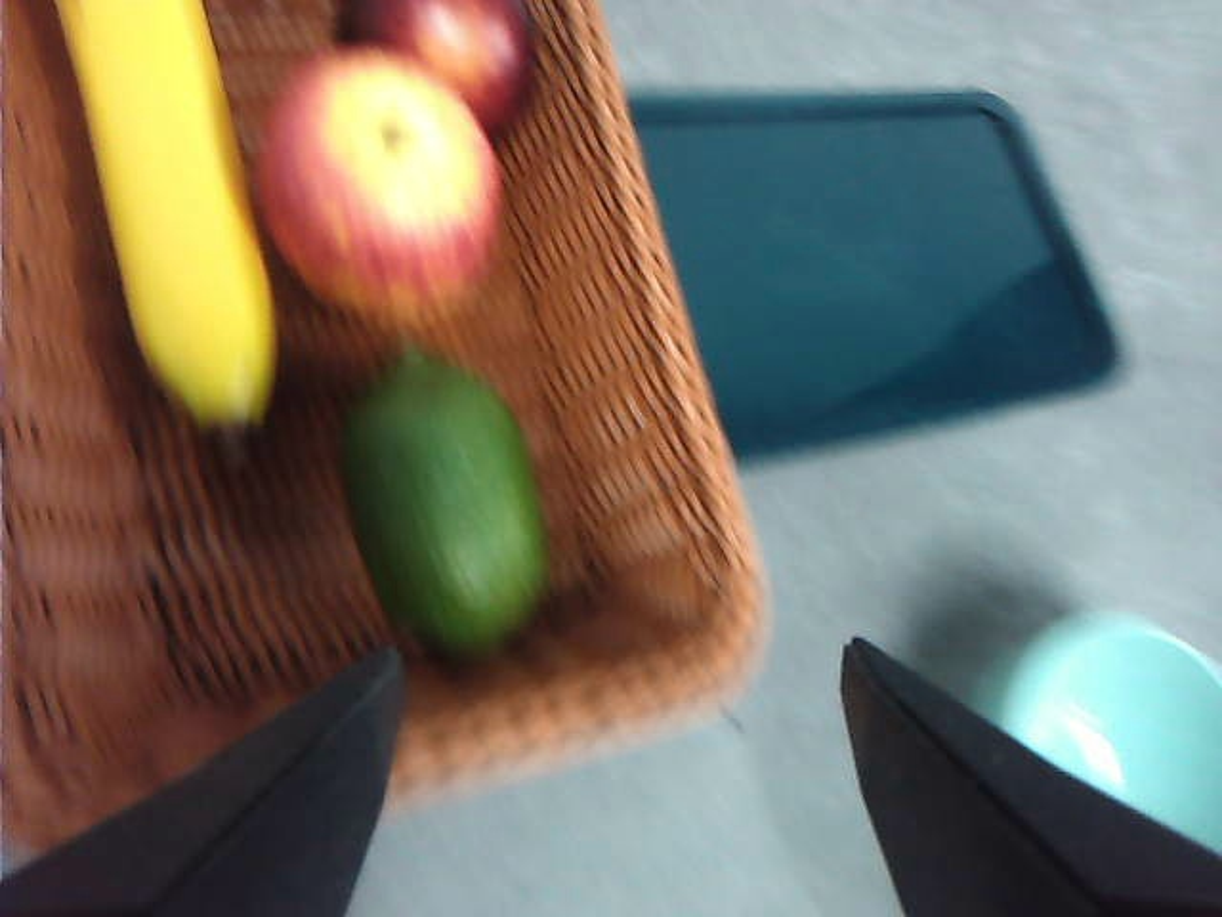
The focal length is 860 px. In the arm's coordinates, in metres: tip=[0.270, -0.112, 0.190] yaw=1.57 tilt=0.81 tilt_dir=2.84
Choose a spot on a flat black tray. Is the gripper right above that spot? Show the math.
Flat black tray: at (860, 268)
Going straight down, the gripper lands at: (499, 743)
Error right in the image ≈ 0.160 m
Error up in the image ≈ 0.213 m
Image right, in the arm's axes = (cos(yaw), sin(yaw)) = (cos(1.57), sin(1.57)) = (0.001, 1.000)
Image up, in the arm's axes = (-sin(yaw), cos(yaw)) = (-1.000, 0.001)
Move = error right × image right + error up × image up = 0.160 × (0.001, 1.000) + 0.213 × (-1.000, 0.001) = (-0.213, 0.160) m
Goal = tip + move = (0.270, -0.112) + (-0.213, 0.160) = (0.057, 0.048) m
Distance to move = √((-0.213)² + 0.160²) = 0.266 m
Lined up (within 0.02 m)? 0.266 ≥ 0.02, so no
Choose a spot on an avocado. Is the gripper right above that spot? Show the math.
Avocado: at (443, 501)
Going straight down, the gripper lands at: (499, 743)
Error right in the image ≈ -0.019 m
Error up in the image ≈ 0.062 m
Image right, in the arm's axes = (cos(yaw), sin(yaw)) = (cos(1.57), sin(1.57)) = (0.001, 1.000)
Image up, in the arm's axes = (-sin(yaw), cos(yaw)) = (-1.000, 0.001)
Move = error right × image right + error up × image up = -0.019 × (0.001, 1.000) + 0.062 × (-1.000, 0.001) = (-0.062, -0.019) m
Goal = tip + move = (0.270, -0.112) + (-0.062, -0.019) = (0.208, -0.131) m
Distance to move = √((-0.062)² + (-0.019)²) = 0.065 m
Lined up (within 0.02 m)? 0.065 ≥ 0.02, so no
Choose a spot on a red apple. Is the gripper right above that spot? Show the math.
Red apple: at (379, 182)
Going straight down, the gripper lands at: (499, 743)
Error right in the image ≈ -0.046 m
Error up in the image ≈ 0.144 m
Image right, in the arm's axes = (cos(yaw), sin(yaw)) = (cos(1.57), sin(1.57)) = (0.001, 1.000)
Image up, in the arm's axes = (-sin(yaw), cos(yaw)) = (-1.000, 0.001)
Move = error right × image right + error up × image up = -0.046 × (0.001, 1.000) + 0.144 × (-1.000, 0.001) = (-0.144, -0.046) m
Goal = tip + move = (0.270, -0.112) + (-0.144, -0.046) = (0.126, -0.158) m
Distance to move = √((-0.144)² + (-0.046)²) = 0.151 m
Lined up (within 0.02 m)? 0.151 ≥ 0.02, so no
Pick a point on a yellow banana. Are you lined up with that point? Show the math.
Yellow banana: at (174, 213)
Going straight down, the gripper lands at: (499, 743)
Error right in the image ≈ -0.099 m
Error up in the image ≈ 0.138 m
Image right, in the arm's axes = (cos(yaw), sin(yaw)) = (cos(1.57), sin(1.57)) = (0.001, 1.000)
Image up, in the arm's axes = (-sin(yaw), cos(yaw)) = (-1.000, 0.001)
Move = error right × image right + error up × image up = -0.099 × (0.001, 1.000) + 0.138 × (-1.000, 0.001) = (-0.138, -0.099) m
Goal = tip + move = (0.270, -0.112) + (-0.138, -0.099) = (0.132, -0.211) m
Distance to move = √((-0.138)² + (-0.099)²) = 0.170 m
Lined up (within 0.02 m)? 0.170 ≥ 0.02, so no
